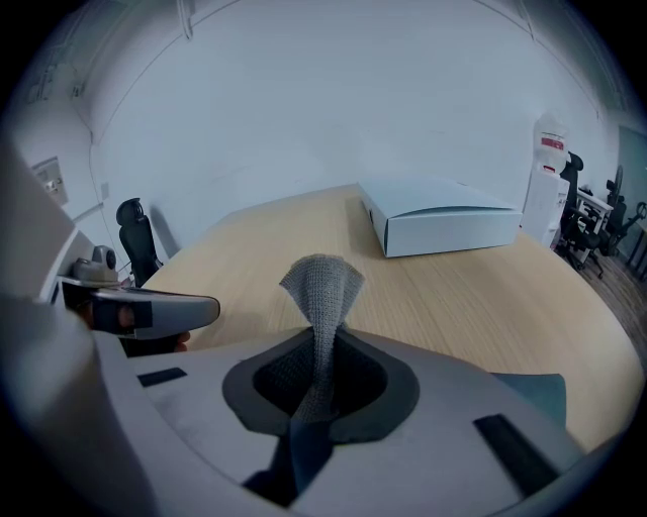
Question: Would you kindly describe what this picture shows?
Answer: A wide-angle view from a gripper shows a light wooden table with a white box on it, in an office-like room with white walls, black chairs and a water dispenser.

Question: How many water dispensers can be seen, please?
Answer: Just one.

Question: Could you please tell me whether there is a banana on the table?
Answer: No, there isn't.

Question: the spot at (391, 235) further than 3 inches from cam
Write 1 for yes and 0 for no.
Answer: 1

